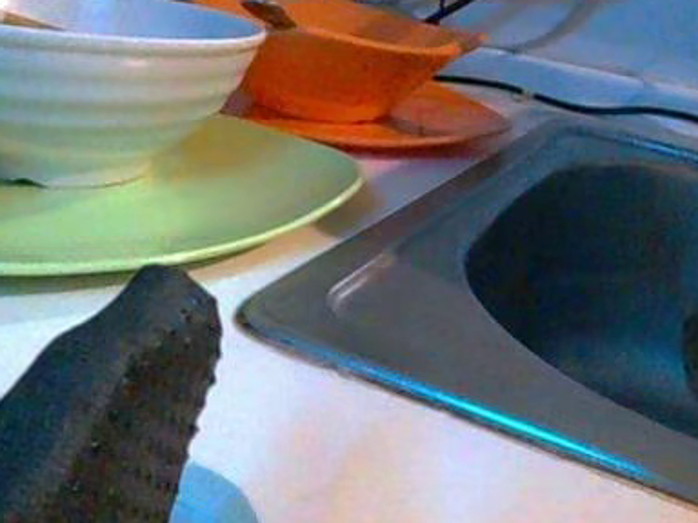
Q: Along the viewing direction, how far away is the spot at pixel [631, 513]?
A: Approximately 15.9 centimeters.
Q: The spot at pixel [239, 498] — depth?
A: Approximately 15.5 centimeters.
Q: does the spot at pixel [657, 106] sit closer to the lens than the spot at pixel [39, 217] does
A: No.
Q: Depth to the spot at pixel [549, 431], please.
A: Approximately 18.2 centimeters.
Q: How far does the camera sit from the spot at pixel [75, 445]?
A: Approximately 6.6 centimeters.
